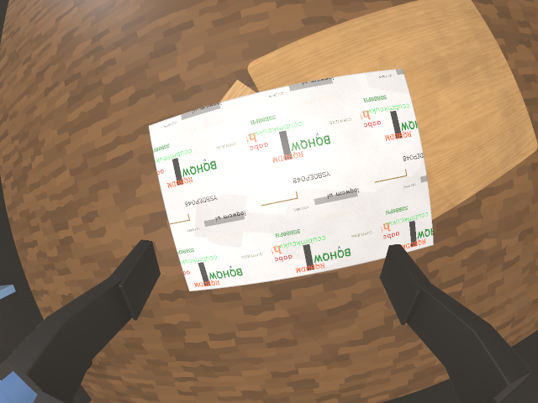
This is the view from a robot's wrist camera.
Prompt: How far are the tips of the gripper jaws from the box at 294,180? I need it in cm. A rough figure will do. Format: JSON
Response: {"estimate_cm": 5}

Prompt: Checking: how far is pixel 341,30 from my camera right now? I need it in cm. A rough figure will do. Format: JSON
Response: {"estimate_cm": 22}

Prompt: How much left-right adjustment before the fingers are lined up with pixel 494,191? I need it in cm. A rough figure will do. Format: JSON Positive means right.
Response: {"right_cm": 25}

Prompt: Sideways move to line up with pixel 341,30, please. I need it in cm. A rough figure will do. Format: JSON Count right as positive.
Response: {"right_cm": 7}

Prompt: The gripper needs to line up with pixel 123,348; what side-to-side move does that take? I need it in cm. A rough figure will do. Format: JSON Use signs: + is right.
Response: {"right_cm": -21}

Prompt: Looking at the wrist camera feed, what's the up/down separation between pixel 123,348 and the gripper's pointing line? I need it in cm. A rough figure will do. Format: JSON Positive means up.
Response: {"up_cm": -24}

